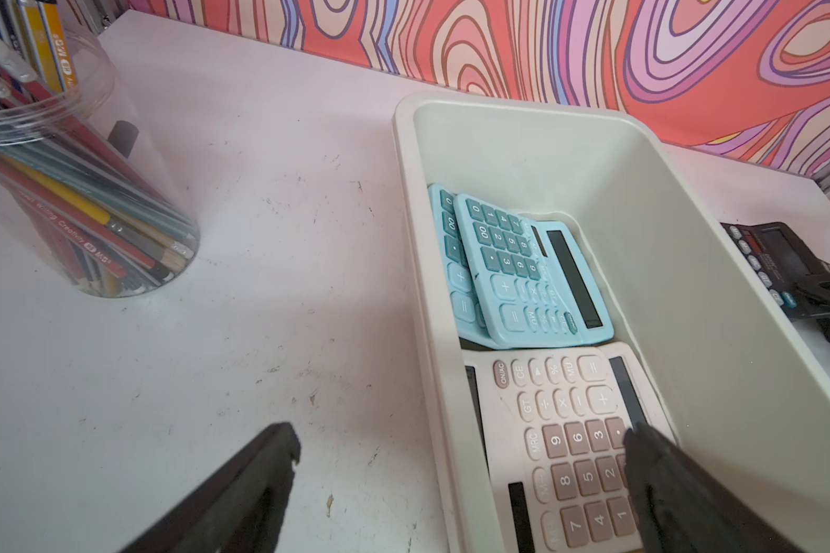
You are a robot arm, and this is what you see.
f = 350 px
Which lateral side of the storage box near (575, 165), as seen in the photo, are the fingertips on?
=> left
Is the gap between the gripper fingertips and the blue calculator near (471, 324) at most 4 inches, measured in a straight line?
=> no
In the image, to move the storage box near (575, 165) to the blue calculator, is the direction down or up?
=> down
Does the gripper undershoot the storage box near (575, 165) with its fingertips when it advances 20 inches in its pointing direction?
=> no
